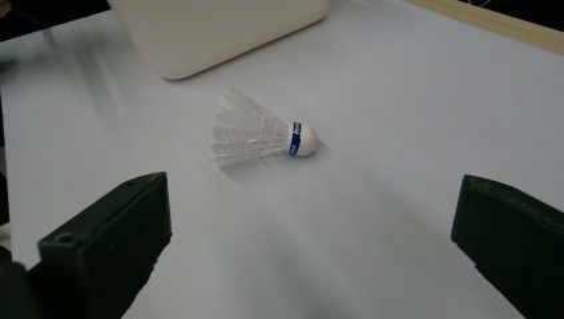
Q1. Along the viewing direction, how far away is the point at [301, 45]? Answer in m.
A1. about 0.351 m

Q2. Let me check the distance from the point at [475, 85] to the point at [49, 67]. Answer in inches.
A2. about 19.8 in

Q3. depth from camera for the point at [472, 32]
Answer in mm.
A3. about 337 mm

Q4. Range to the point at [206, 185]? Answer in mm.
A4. about 228 mm

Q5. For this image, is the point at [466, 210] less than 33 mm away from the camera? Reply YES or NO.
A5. NO

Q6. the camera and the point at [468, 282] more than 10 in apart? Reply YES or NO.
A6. NO

